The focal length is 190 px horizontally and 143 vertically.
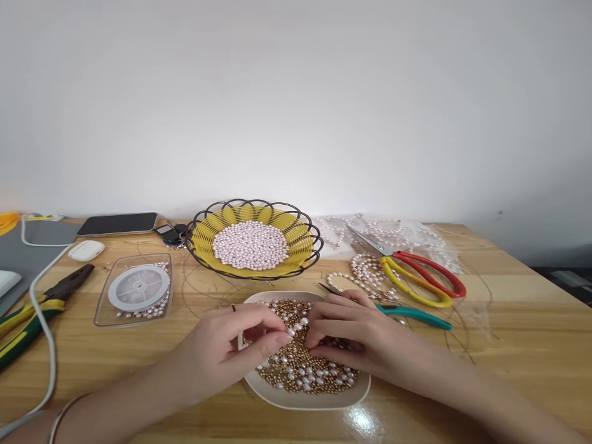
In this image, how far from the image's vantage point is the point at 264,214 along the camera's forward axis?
15.16 inches

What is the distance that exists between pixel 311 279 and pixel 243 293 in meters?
0.11

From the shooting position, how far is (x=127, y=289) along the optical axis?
0.700 feet

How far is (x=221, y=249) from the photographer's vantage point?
304mm

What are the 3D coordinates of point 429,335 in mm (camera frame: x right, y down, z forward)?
(156, 188, 311)

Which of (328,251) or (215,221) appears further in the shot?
(328,251)

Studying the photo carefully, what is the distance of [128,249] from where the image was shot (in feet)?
0.90

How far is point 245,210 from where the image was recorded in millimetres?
378

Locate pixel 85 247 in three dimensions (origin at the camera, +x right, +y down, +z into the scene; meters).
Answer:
(-0.346, 0.058, 0.230)

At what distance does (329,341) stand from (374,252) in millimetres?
216

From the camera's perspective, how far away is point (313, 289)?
310 mm

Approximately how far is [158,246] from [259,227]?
0.20 meters

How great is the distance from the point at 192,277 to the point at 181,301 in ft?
0.15

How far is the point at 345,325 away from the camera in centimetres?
21.4

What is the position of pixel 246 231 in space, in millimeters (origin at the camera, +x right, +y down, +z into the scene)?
(-91, 24, 356)

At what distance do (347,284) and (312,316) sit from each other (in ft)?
0.36

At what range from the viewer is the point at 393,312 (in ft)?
1.00

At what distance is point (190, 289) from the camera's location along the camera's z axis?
25.3cm

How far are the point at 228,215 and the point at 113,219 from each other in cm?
49.8
